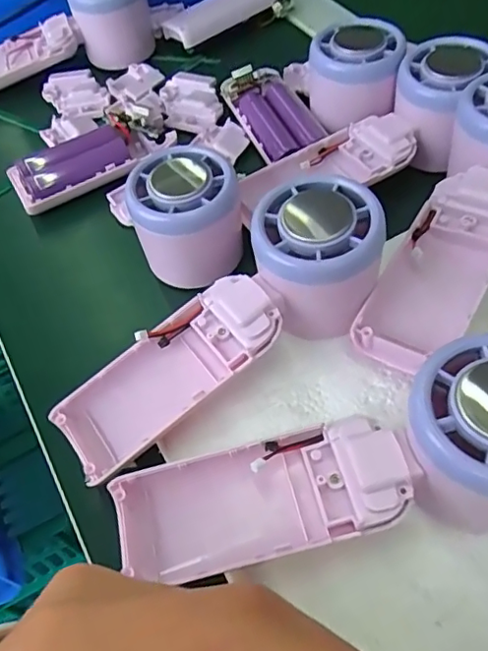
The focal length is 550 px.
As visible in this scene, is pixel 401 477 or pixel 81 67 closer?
pixel 401 477

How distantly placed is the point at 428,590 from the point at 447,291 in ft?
0.42

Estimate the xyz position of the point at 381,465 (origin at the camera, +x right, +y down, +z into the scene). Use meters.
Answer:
(0.048, 0.049, 0.194)

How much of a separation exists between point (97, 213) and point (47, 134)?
75 millimetres

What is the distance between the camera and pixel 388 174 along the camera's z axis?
1.022 ft

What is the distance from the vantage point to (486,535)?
0.686 ft

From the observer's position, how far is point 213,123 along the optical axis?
37.2 cm

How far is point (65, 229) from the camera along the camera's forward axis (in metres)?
0.36

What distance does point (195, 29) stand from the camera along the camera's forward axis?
16.19 inches

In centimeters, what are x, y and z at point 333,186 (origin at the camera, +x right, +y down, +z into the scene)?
(3.9, -6.1, 24.3)

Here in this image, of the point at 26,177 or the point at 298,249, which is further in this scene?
the point at 26,177

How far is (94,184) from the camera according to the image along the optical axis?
34.4 centimetres

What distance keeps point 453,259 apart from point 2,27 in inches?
14.63

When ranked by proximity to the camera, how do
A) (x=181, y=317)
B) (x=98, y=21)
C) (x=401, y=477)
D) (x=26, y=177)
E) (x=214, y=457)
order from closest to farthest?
(x=401, y=477) < (x=214, y=457) < (x=181, y=317) < (x=26, y=177) < (x=98, y=21)

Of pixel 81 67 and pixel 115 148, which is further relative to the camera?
pixel 81 67

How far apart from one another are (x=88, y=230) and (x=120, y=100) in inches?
4.02

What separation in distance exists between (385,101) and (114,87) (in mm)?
197

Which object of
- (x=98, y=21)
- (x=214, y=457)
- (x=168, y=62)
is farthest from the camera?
(x=168, y=62)

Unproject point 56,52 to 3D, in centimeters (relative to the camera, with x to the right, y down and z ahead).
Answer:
(-13.6, -19.8, 40.1)

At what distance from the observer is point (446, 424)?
0.597 ft

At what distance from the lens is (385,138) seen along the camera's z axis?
312 millimetres

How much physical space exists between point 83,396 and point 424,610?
161 millimetres

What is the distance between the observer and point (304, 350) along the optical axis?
26.1 cm
